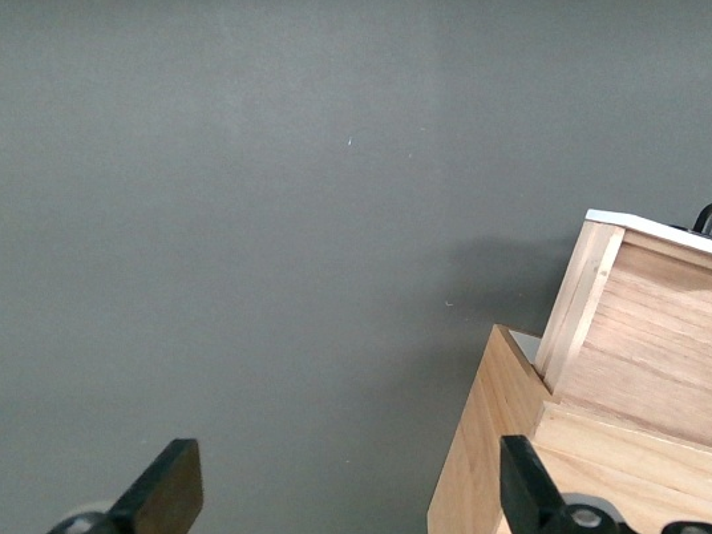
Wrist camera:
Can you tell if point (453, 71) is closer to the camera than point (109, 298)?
Yes
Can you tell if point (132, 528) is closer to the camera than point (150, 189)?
Yes
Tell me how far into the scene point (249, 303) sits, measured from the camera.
Roughly 58.8 cm
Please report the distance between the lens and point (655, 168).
Roughly 52.2 cm
